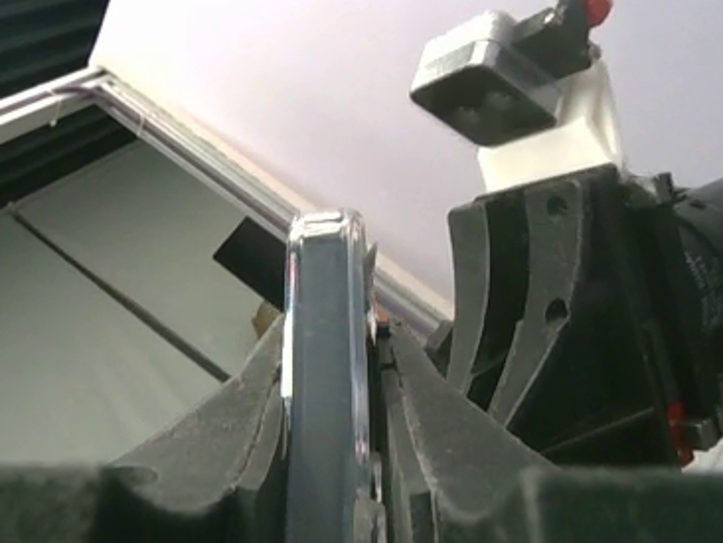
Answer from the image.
<question>Along the viewing direction, how far away is the point at (202, 210), in cm? Format: JSON</question>
<answer>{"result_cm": 387.4}</answer>
<question>Which is closer to where the photo was taken from, the point at (560, 117) or the point at (38, 401)? Format: JSON</question>
<answer>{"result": "point at (560, 117)"}</answer>
<question>Seen from the camera, which is farther off, the point at (538, 79) or the point at (319, 277)? Format: JSON</question>
<answer>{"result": "point at (538, 79)"}</answer>
<question>depth from camera for the point at (453, 68)
Answer in cm. Format: JSON</question>
<answer>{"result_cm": 25.4}</answer>
